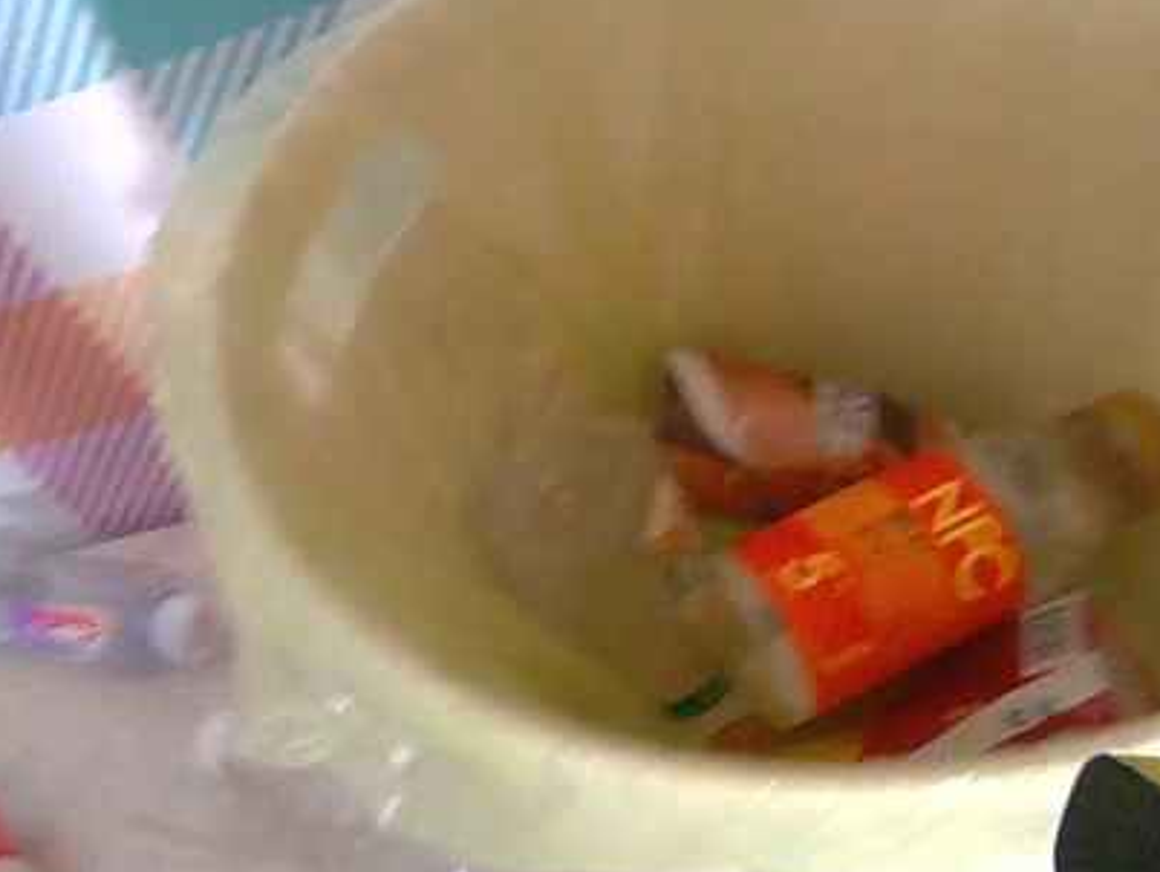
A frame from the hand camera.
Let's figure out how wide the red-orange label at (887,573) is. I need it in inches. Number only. 2.9
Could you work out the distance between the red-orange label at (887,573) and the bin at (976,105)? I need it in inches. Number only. 5.5
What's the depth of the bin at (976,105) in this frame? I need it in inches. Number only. 12.9
